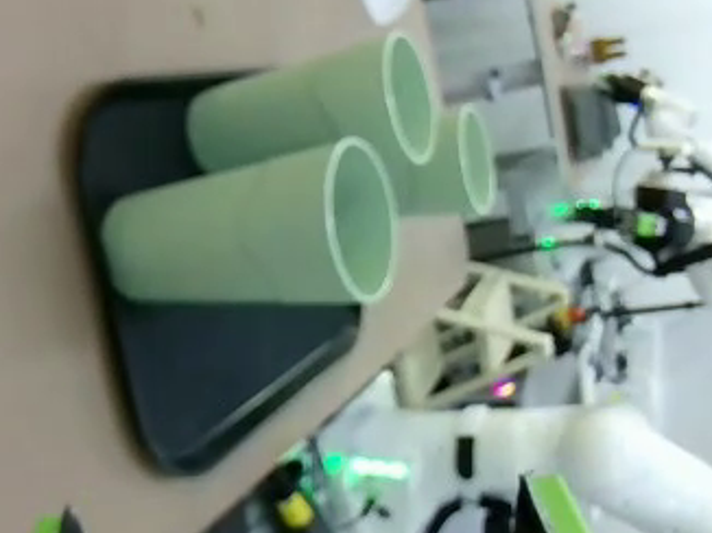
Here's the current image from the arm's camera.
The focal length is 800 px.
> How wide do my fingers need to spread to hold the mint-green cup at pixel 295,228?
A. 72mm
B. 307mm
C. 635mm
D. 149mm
A
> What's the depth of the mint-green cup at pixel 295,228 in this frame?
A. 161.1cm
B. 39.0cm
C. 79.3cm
B
